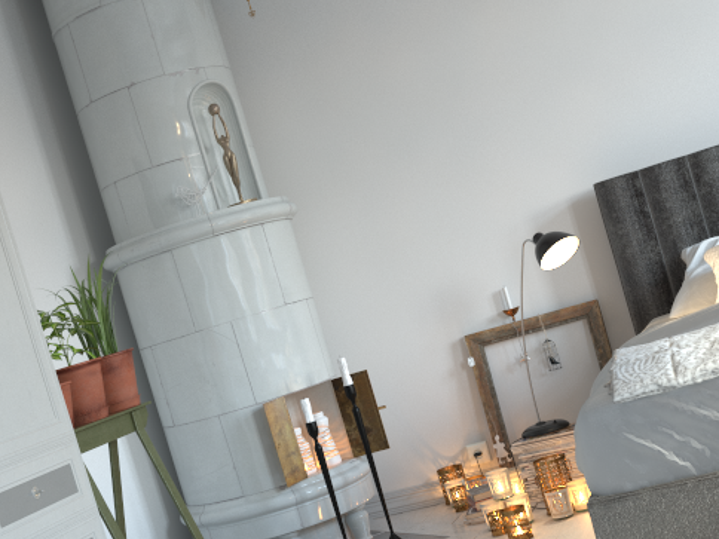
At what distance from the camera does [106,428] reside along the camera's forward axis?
3846 millimetres

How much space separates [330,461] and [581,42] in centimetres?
182

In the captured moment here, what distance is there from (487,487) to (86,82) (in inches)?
82.9

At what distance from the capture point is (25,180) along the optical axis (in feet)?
15.9

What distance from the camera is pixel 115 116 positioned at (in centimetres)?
486

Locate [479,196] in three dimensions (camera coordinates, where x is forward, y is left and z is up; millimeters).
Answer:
(5235, -460, 278)

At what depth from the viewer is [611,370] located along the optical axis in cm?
305

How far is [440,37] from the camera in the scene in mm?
5237

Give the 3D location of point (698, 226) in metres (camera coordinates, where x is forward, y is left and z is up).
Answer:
(4.86, -1.20, 0.15)

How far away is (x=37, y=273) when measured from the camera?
15.5 ft

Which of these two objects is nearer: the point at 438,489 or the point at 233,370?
the point at 233,370

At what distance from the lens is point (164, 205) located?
4.82 m

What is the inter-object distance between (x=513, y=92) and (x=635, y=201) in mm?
646

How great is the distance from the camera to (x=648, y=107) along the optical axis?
5042 millimetres

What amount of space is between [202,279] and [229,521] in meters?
0.89

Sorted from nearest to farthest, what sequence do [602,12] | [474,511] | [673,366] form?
[673,366], [474,511], [602,12]

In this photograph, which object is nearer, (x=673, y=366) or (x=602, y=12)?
(x=673, y=366)

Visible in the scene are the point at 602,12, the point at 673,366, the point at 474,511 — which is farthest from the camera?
the point at 602,12

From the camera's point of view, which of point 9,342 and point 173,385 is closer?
point 9,342

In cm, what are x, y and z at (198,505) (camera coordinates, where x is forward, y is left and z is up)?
(488, 61, -89)

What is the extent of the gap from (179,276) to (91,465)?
0.76m

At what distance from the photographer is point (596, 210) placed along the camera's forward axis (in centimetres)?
511

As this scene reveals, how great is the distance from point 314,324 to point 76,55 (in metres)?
1.34
